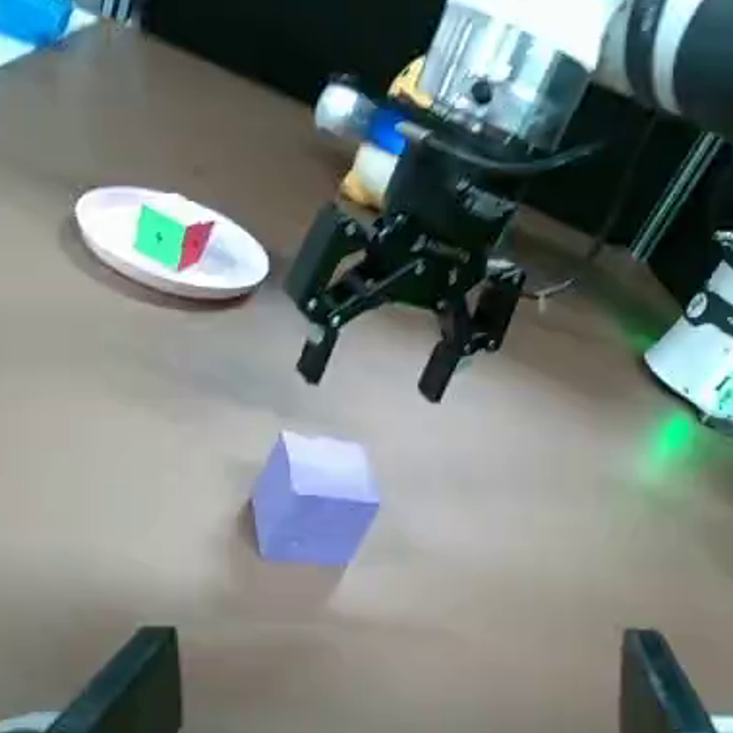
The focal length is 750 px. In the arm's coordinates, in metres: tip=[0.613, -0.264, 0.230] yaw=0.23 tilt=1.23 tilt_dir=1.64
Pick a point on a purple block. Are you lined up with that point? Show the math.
Purple block: pixel (314, 498)
Spot straight below the gripper: below the picture
Error right in the picture ≈ -0.006 m
Error up in the picture ≈ 0.253 m
Picture right, in the arm's axes = (cos(yaw), sin(yaw)) = (cos(0.23), sin(0.23)) = (0.974, 0.228)
Picture up, in the arm's axes = (-sin(yaw), cos(yaw)) = (-0.228, 0.974)
Move = error right × picture right + error up × picture up = -0.006 × (0.974, 0.228) + 0.253 × (-0.228, 0.974) = (-0.064, 0.245) m
New position = tip + move = (0.613, -0.264) + (-0.064, 0.245) = (0.549, -0.019) m
Length of the move = √((-0.064)² + 0.245²) = 0.253 m
Lined up (within 0.02 m)? 0.253 ≥ 0.02, so no
